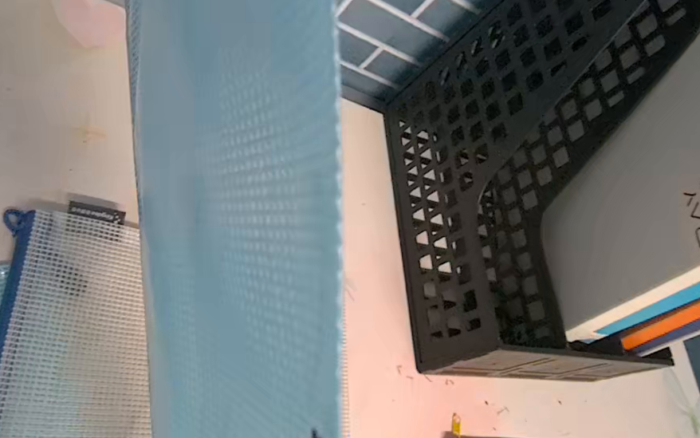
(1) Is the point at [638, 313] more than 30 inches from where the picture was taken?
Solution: No.
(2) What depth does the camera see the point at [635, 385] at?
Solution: 655 millimeters.
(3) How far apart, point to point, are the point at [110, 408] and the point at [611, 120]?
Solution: 396 millimeters.
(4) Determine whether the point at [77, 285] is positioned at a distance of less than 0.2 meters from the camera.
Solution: No.
